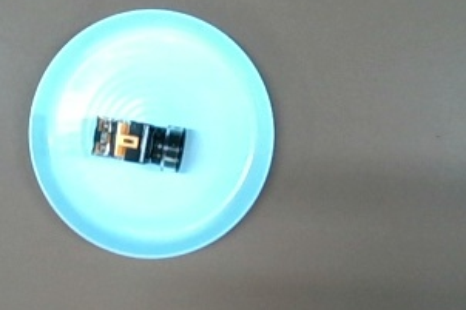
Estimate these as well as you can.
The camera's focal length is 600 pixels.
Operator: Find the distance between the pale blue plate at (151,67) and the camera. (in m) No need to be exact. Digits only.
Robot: 0.45
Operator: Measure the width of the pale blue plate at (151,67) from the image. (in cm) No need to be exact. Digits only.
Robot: 19
